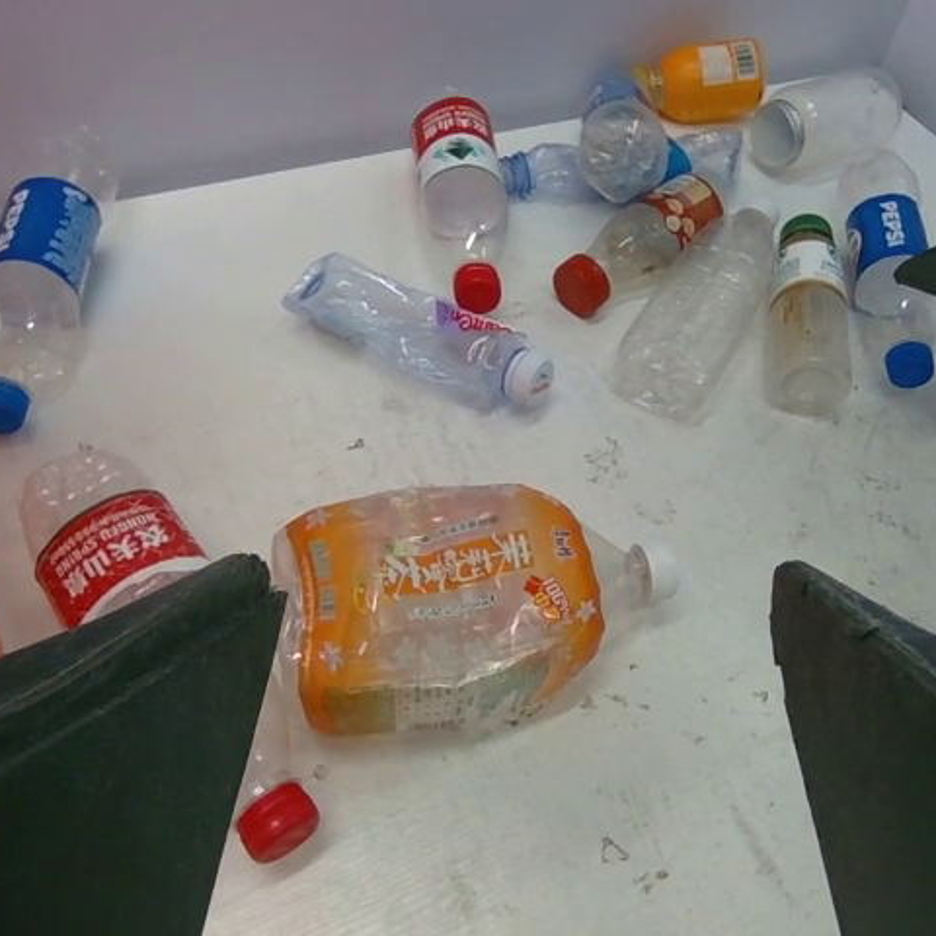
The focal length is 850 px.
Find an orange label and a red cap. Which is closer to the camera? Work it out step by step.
Orange label: pixel (451, 628), depth ≈ 38.5 cm
Red cap: pixel (279, 819), depth ≈ 34.6 cm
Comparison: 34.6 < 38.5
Closer: red cap
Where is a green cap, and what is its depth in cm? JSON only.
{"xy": [808, 223], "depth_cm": 63.2}
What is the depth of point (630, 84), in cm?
68.0
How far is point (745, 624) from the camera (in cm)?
47.5
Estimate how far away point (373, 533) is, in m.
0.401
